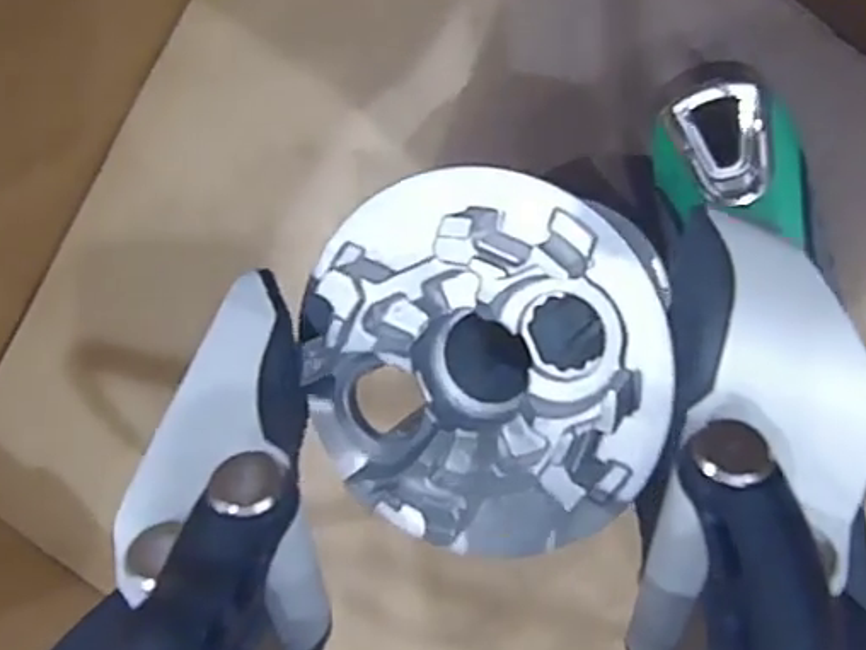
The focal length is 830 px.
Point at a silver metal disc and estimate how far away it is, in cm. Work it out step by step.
Position in the image: (486, 430)
Endpoints: (488, 166), (488, 555)
Size in pixels = 555 - 166 = 389 px
Actual size: about 5.4 cm
Depth = focal length * actual size / size in pixels = 830 * 5.4 / 389 = 11.5 cm
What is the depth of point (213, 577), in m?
0.08
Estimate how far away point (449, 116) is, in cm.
17.7
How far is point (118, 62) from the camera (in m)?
0.17
